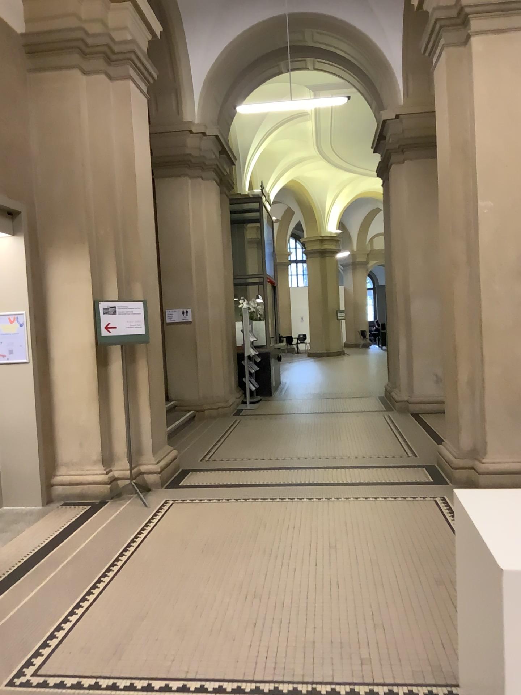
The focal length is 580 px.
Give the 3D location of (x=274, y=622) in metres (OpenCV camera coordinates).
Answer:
(0.06, 1.43, 3.01)

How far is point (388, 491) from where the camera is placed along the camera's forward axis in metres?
4.94

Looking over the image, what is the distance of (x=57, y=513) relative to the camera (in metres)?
4.93

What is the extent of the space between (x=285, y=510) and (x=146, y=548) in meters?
1.18

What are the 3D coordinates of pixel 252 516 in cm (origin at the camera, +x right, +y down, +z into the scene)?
(-7, 135, 459)

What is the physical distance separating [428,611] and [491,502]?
5.33 ft

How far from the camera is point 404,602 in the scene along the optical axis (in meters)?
3.13

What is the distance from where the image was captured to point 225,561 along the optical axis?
148 inches

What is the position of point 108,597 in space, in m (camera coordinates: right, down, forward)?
(-0.89, 1.46, 3.35)

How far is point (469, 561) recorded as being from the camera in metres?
1.61

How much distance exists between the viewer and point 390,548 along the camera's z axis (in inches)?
151

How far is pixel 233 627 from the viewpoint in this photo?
297 cm

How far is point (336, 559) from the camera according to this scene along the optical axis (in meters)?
3.74

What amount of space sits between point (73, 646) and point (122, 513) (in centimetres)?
197

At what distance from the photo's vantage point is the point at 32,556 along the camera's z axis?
13.0 feet
